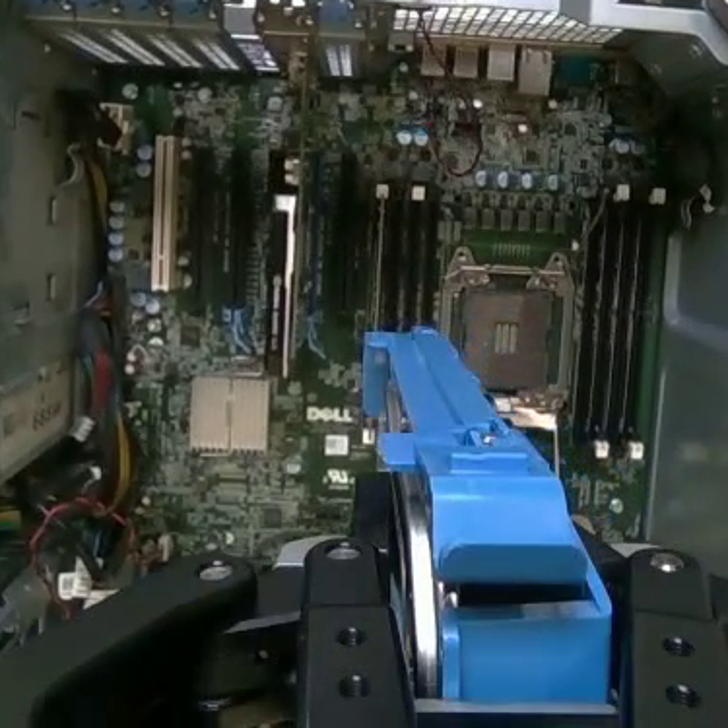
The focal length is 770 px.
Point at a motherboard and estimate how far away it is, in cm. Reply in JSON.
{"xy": [294, 214], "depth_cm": 37.1}
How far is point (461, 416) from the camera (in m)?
0.153
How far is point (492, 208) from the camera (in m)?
0.441
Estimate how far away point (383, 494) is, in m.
0.137
